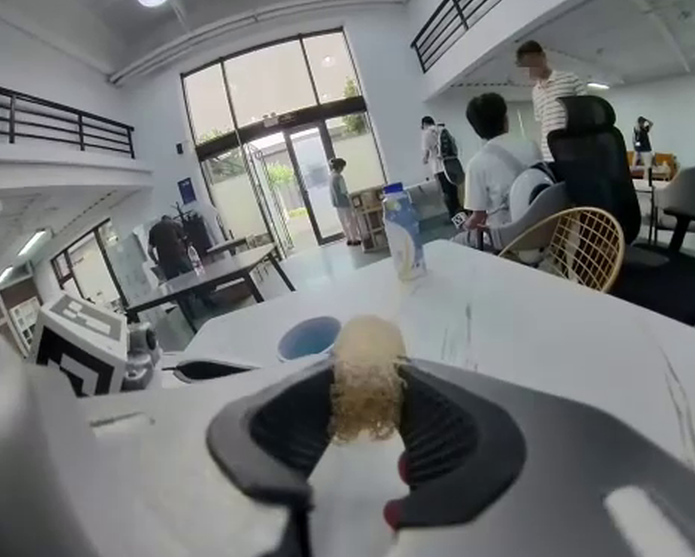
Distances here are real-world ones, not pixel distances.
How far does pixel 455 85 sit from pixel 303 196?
4082mm

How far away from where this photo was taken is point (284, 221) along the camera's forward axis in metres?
4.536

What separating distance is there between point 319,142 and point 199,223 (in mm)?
2768

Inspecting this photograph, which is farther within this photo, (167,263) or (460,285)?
(167,263)

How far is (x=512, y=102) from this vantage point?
3575mm

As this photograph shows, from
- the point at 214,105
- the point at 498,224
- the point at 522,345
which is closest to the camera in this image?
the point at 522,345

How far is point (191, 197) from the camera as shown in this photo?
12.565ft

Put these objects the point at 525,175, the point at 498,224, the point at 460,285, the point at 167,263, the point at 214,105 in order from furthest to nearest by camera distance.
1. the point at 214,105
2. the point at 167,263
3. the point at 498,224
4. the point at 525,175
5. the point at 460,285

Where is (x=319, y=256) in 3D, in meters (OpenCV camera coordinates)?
(-0.492, -0.390, 3.983)

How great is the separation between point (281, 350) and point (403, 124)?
4.780 meters

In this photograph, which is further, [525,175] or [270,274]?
[270,274]

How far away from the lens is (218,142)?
12.350 feet

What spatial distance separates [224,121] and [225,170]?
1.014 m

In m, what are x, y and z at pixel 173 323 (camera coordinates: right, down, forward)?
(-2.717, 0.762, 3.148)

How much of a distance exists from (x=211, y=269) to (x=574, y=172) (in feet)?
7.245

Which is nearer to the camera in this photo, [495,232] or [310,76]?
[495,232]

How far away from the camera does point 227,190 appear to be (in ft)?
13.587

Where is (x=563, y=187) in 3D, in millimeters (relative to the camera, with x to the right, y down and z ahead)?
(818, -324, 590)

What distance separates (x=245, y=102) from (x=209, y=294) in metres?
3.702

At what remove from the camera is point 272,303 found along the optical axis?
56.3 cm

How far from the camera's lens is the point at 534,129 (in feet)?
12.271

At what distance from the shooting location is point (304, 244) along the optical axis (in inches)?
188.27

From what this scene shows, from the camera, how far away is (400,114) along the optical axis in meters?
3.635
